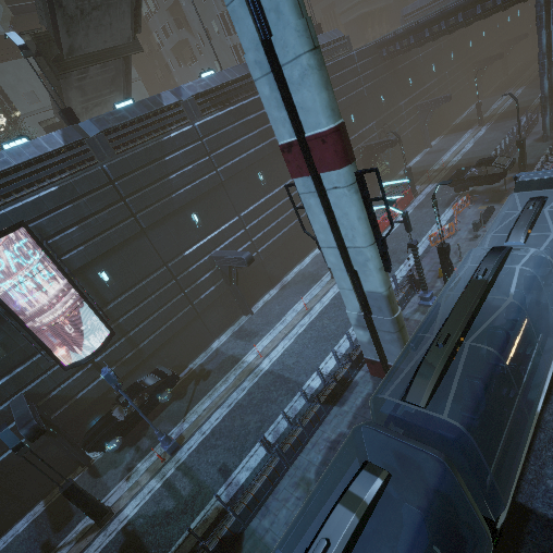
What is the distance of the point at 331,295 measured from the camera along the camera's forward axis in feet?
71.3

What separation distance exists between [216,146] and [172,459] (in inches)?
690

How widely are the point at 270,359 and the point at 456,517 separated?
12310 mm

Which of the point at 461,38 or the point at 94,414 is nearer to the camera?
the point at 94,414

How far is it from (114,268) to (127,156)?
589cm

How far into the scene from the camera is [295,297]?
23372 mm

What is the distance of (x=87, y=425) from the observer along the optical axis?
18.3 metres

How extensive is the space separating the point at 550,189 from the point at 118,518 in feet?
71.4

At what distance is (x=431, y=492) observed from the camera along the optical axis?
741cm

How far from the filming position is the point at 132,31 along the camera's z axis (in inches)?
832

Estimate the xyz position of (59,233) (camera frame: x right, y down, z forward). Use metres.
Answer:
(-10.26, -2.02, 17.08)

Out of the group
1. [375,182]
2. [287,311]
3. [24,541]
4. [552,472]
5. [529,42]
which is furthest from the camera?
[529,42]

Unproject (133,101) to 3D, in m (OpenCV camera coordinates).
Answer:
(-8.18, -10.03, 20.71)

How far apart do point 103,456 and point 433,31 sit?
1498 inches

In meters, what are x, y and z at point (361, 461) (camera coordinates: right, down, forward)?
(3.01, 6.47, 11.91)

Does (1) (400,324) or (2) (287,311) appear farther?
(2) (287,311)

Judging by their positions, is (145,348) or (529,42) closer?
(145,348)

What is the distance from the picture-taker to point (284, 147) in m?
10.5

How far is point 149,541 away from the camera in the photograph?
1280 centimetres

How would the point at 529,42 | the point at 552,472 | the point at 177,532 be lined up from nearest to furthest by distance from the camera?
the point at 552,472 < the point at 177,532 < the point at 529,42

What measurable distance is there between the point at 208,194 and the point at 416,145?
2758 centimetres

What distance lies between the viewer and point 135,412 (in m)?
17.4

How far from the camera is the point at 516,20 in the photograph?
190 ft
